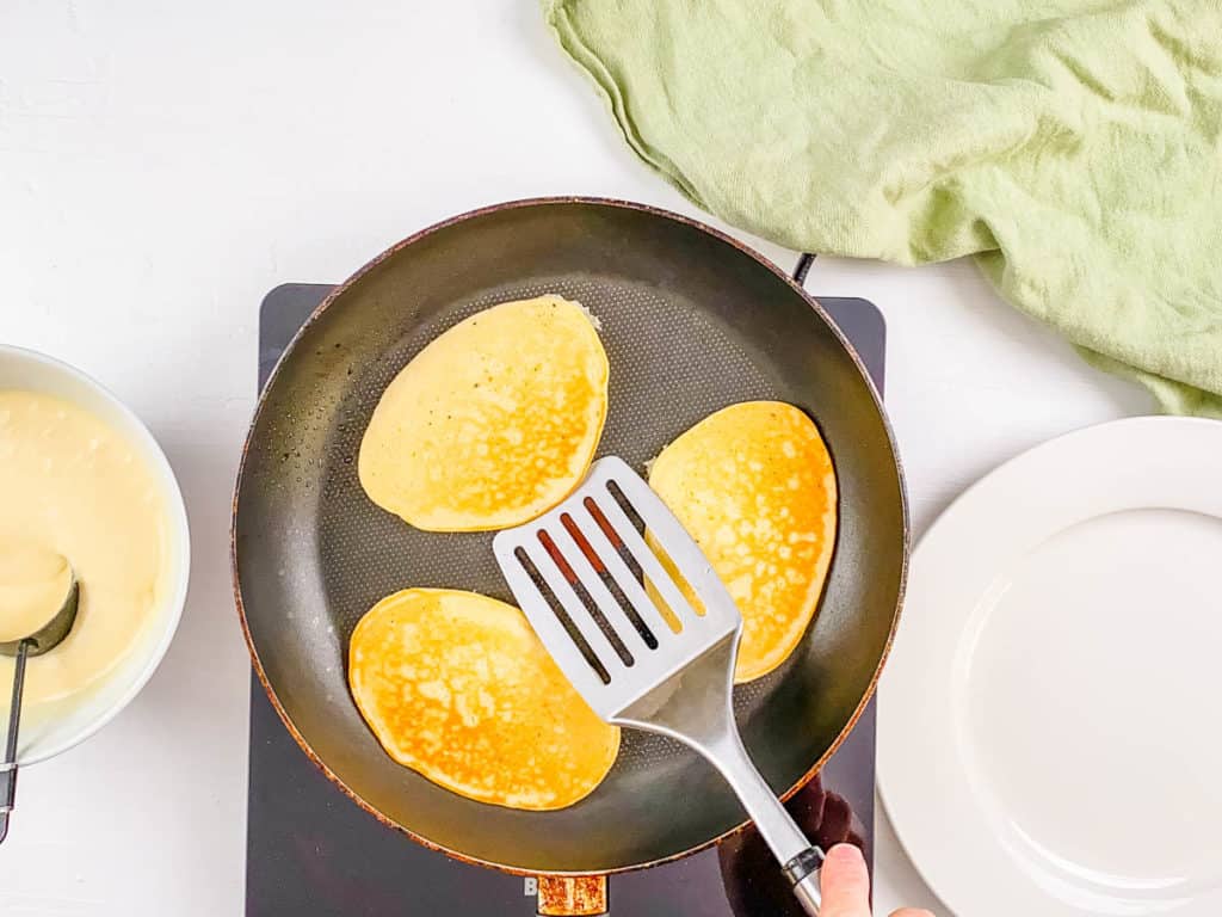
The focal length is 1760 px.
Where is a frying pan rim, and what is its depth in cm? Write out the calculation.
Location: (464, 219)
Edge pixels: (273, 708), (846, 337)
Size in pixels = sqrt((846 - 273)^2 + (708 - 337)^2) = 683 px
Actual size: about 27.7 cm
Distance = focal length * actual size / size in pixels = 1760 * 27.7 / 683 = 71.4 cm
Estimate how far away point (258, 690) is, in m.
0.76
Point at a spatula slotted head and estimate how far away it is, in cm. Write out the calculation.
Location: (615, 589)
Edge pixels: (561, 503), (671, 676)
Size in pixels = sqrt((671 - 561)^2 + (676 - 503)^2) = 205 px
Actual size: about 8.5 cm
Distance = focal length * actual size / size in pixels = 1760 * 8.5 / 205 = 73.0 cm
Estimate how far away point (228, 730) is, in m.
0.77
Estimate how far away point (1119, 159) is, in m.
0.77
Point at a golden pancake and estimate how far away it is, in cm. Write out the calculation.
Location: (757, 518)
Edge pixels: (734, 406), (783, 660)
Size in pixels = sqrt((783 - 734)^2 + (660 - 406)^2) = 259 px
Actual size: about 11.2 cm
Distance = focal length * actual size / size in pixels = 1760 * 11.2 / 259 = 76.1 cm
